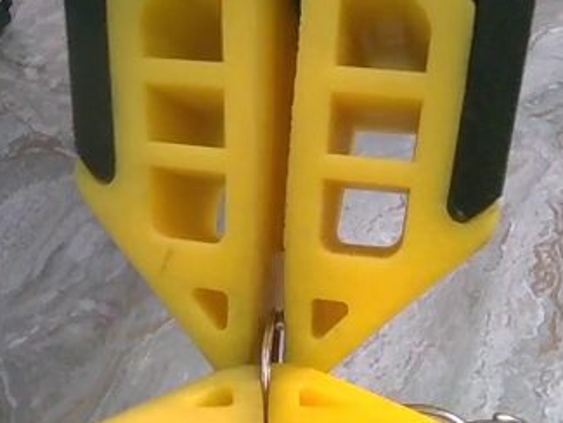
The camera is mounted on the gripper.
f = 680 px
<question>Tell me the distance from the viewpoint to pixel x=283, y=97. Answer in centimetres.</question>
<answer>9.4 centimetres.</answer>
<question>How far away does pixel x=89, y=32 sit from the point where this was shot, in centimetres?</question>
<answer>8.6 centimetres.</answer>
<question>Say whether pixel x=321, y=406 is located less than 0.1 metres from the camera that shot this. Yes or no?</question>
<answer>Yes.</answer>
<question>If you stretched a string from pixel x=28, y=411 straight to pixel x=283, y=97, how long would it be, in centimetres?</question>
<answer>21.6 centimetres.</answer>
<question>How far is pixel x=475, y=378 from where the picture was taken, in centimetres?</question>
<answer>25.3 centimetres.</answer>
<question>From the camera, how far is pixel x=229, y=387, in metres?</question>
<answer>0.085 metres.</answer>
